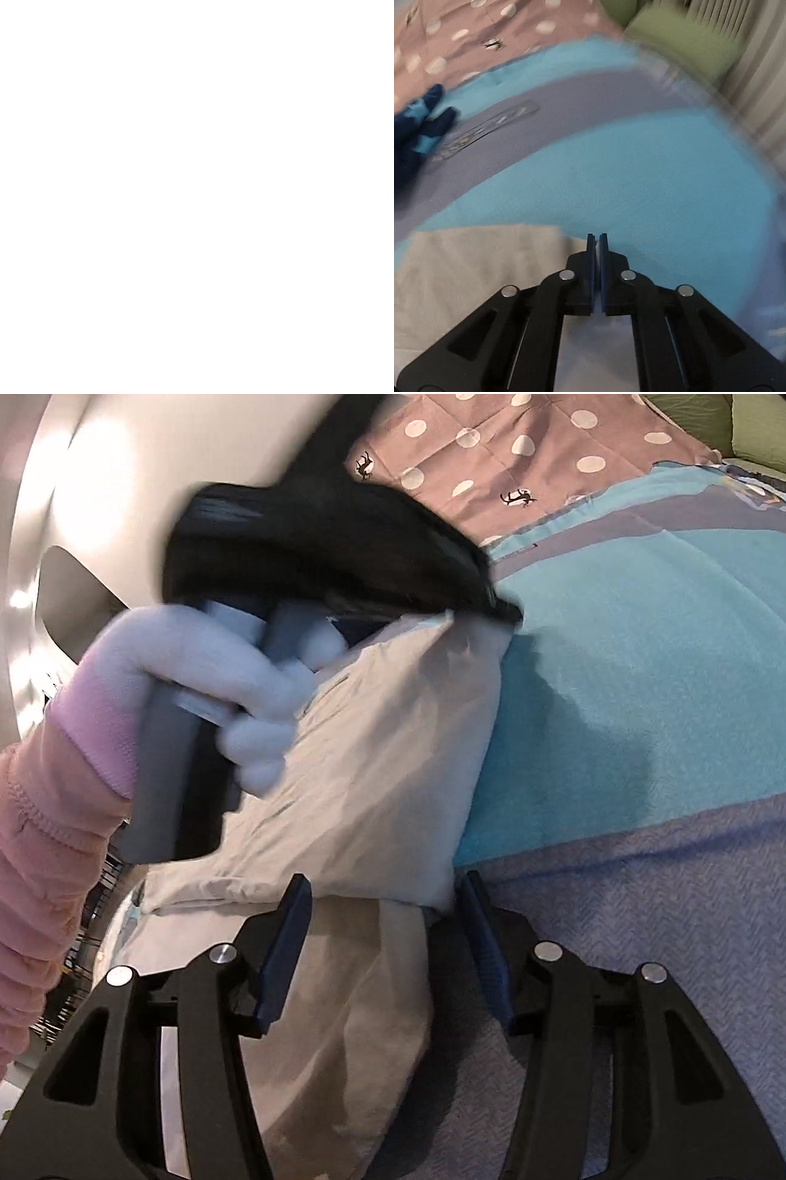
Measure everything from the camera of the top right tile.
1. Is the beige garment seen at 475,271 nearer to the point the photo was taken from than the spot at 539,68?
yes
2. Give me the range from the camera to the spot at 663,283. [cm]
13.1 cm
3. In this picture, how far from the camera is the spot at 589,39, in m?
0.430 m
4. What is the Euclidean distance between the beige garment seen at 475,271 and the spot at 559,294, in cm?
9.3 cm
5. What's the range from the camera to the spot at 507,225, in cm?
13.3 cm
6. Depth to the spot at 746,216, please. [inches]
7.4 in
